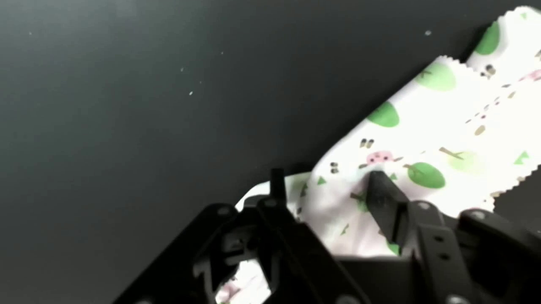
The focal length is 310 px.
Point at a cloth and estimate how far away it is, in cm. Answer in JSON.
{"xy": [444, 137], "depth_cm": 15.7}
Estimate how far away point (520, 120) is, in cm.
15.0
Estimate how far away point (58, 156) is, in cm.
19.9
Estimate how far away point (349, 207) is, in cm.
17.6
